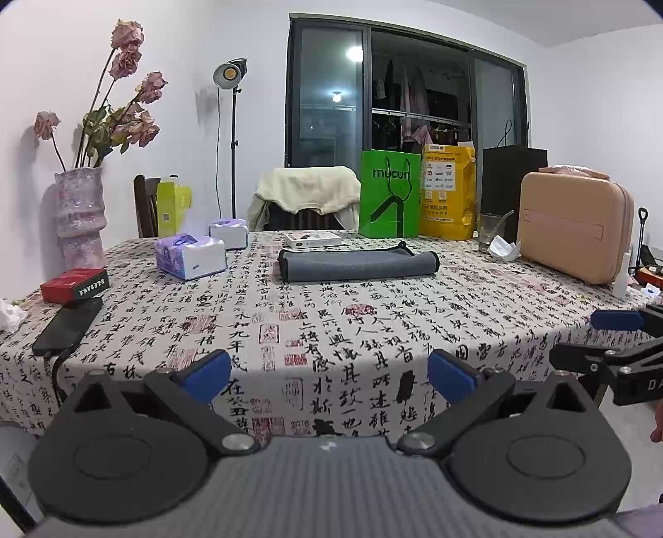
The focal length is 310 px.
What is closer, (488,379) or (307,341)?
(488,379)

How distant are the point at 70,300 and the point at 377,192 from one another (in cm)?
81.7

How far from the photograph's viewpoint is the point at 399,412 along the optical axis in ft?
1.04

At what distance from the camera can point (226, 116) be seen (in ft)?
5.84

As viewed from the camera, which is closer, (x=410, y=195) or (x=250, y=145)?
(x=410, y=195)

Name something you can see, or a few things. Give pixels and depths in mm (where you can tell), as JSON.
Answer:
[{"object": "grey towel", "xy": [356, 265], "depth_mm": 531}, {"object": "green bag", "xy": [390, 195], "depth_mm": 897}, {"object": "calligraphy-print tablecloth", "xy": [332, 331], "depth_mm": 353}, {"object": "glass", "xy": [491, 232]}, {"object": "tan case", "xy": [576, 232], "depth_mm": 519}, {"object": "phone", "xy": [68, 325], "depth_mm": 302}]

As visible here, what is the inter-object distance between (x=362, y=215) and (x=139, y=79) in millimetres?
1019

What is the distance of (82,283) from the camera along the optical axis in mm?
394

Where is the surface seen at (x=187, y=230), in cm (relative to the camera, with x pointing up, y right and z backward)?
(8.6, -27.4, -54.9)

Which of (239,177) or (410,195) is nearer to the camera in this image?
(410,195)

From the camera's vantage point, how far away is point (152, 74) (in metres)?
0.52

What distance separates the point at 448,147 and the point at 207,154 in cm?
156.2

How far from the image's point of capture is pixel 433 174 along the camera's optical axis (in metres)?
0.90

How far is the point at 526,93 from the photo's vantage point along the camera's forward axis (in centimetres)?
222.6

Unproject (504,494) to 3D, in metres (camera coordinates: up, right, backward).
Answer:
(-0.039, 0.031, -0.038)

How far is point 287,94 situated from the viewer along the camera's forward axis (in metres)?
2.04

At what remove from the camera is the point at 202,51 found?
60.85 inches

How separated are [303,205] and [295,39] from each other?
1500mm
